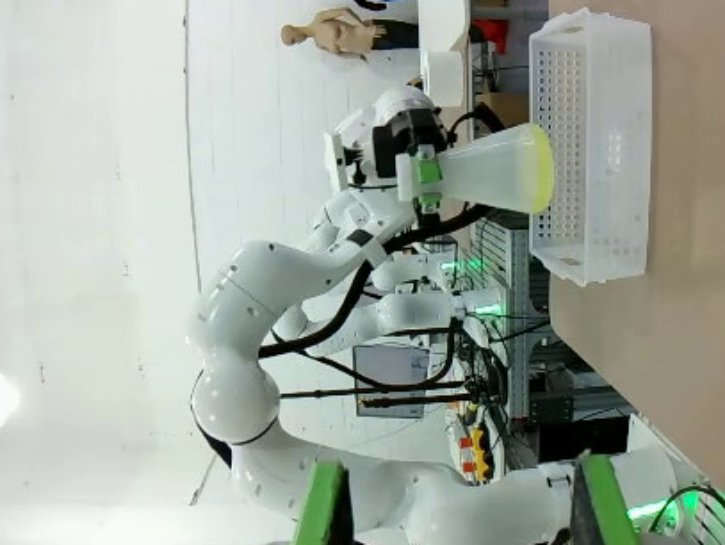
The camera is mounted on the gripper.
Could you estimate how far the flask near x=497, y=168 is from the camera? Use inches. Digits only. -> 27.8
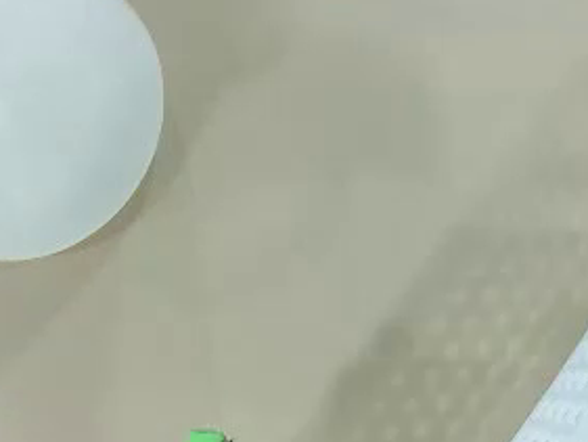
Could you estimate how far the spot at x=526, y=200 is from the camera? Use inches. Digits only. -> 10.5
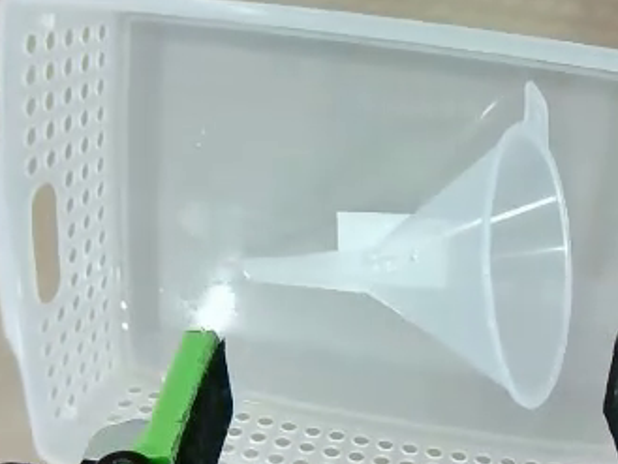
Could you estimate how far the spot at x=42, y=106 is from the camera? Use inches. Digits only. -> 10.0
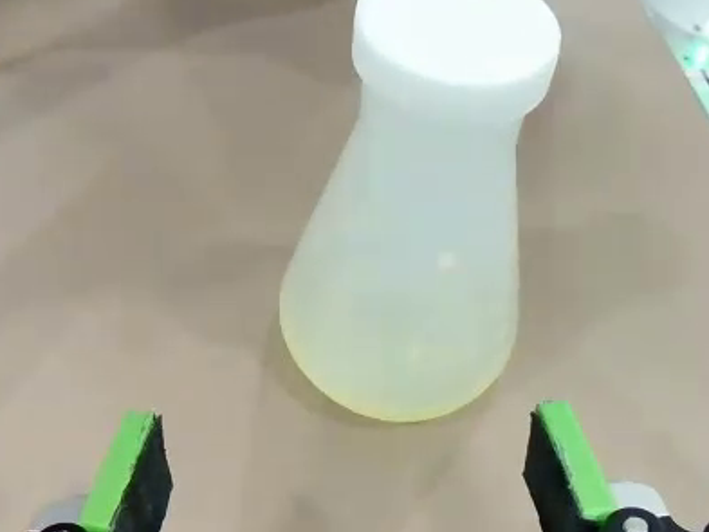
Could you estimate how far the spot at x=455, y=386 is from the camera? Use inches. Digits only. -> 10.0
